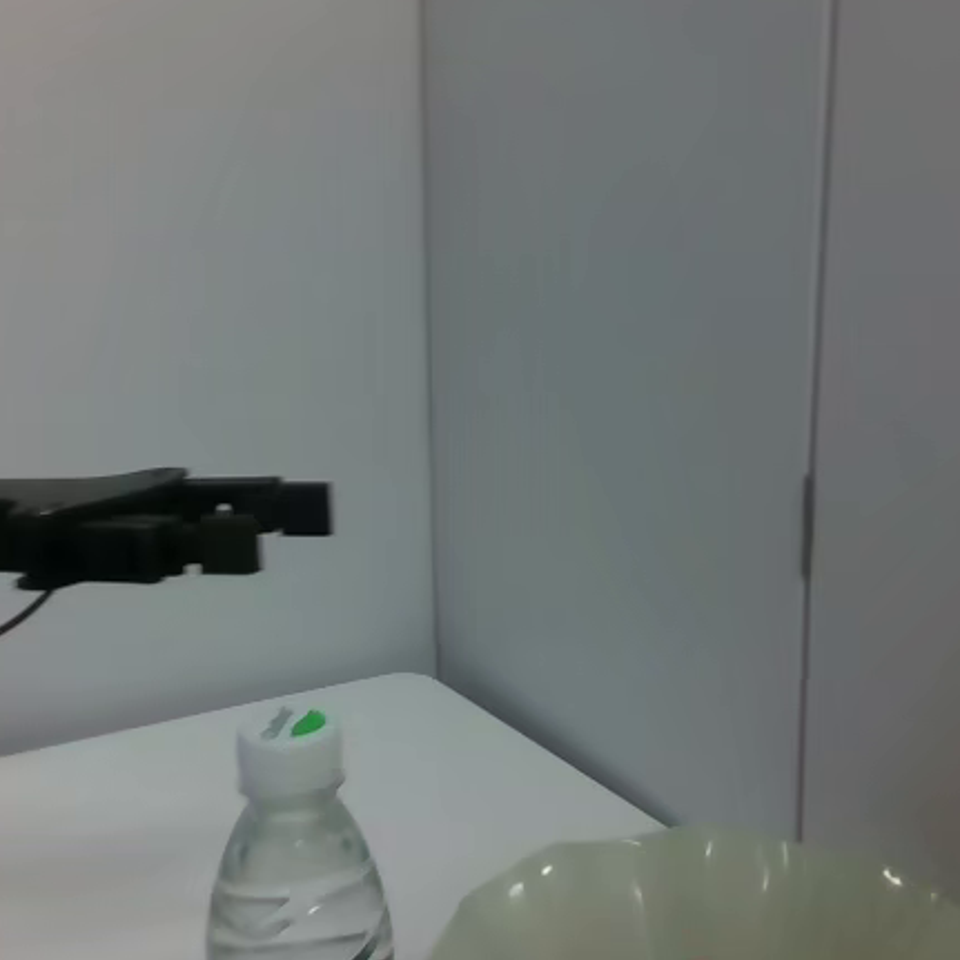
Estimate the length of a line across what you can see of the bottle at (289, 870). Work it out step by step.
Real size: about 5.0 cm
Edges: (217, 870), (377, 870)
Size in the image = 377 - 217 = 160 px
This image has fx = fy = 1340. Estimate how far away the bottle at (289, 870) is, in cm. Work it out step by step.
Depth = focal length * real size / size in the image = 1340 * 5.0 / 160 = 41.9 cm
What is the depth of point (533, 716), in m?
0.858
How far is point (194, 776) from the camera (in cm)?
80.0
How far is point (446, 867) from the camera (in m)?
0.683
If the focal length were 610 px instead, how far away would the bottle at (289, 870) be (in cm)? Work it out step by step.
Depth = focal length * real size / size in the image = 610 * 5.0 / 160 = 19.1 cm
